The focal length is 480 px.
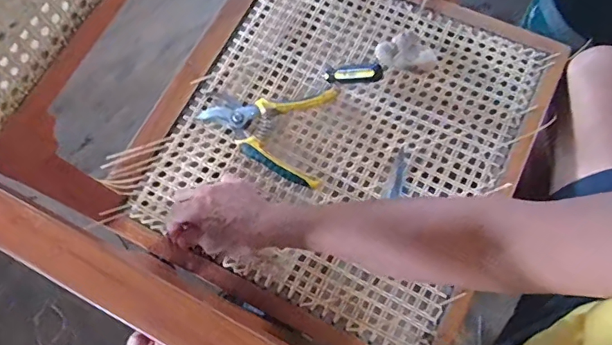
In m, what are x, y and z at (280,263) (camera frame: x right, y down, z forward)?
(-0.031, 0.112, 0.586)

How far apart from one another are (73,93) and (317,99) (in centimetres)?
76.7

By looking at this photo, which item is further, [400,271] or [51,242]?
[400,271]

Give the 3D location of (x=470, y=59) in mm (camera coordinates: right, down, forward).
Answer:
(227, -156, 656)

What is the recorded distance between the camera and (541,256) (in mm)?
357

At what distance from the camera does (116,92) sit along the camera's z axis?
1176 mm

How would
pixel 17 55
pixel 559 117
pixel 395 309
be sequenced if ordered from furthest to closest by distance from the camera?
pixel 559 117
pixel 395 309
pixel 17 55

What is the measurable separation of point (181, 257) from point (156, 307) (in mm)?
278

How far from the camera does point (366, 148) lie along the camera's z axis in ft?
2.06

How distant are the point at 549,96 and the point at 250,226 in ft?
1.41

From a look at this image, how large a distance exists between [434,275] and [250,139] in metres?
0.30

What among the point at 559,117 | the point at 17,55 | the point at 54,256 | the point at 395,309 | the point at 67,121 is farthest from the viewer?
the point at 67,121

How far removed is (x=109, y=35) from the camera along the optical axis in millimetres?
1129

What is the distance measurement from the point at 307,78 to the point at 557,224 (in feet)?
1.33

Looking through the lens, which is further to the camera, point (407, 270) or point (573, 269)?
point (407, 270)

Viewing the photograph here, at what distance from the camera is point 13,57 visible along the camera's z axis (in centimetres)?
41.8

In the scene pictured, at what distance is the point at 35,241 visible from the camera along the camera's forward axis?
13.38 inches

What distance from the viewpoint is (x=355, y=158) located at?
2.048 ft

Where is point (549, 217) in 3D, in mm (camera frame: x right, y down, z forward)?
(182, 33, 355)

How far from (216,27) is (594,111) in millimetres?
527

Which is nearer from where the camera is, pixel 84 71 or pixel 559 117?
pixel 559 117

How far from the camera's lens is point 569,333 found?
429 millimetres

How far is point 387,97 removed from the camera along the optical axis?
2.131ft
